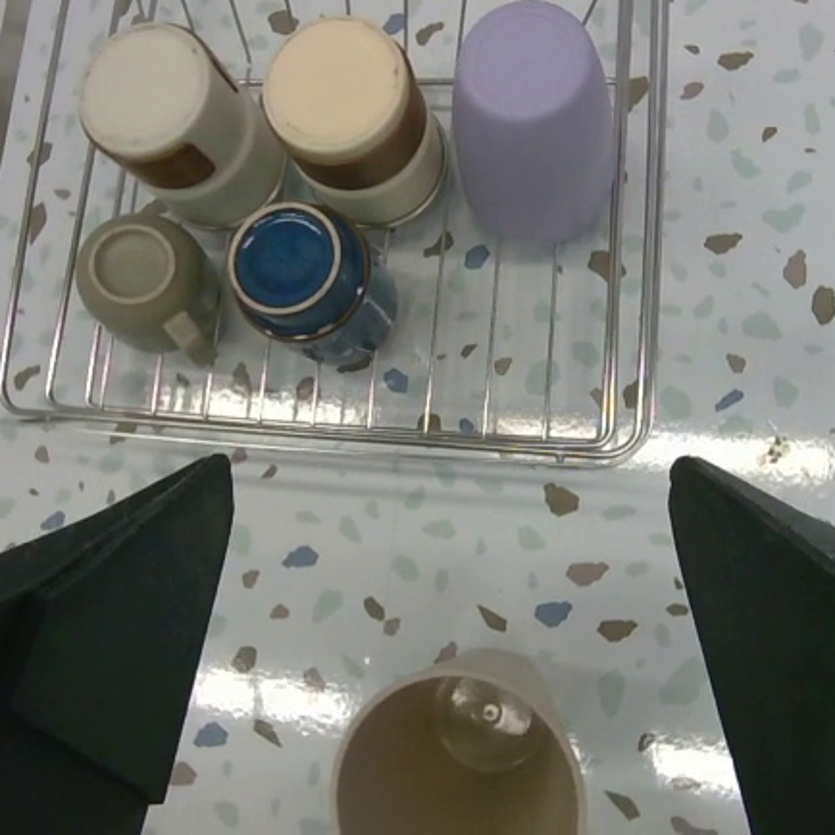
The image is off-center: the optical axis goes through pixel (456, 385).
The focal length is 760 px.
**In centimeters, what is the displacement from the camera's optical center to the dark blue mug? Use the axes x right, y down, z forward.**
(-6.1, -4.3, 31.7)

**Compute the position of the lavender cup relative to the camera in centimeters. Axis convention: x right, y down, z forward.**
(2.9, -10.6, 28.7)

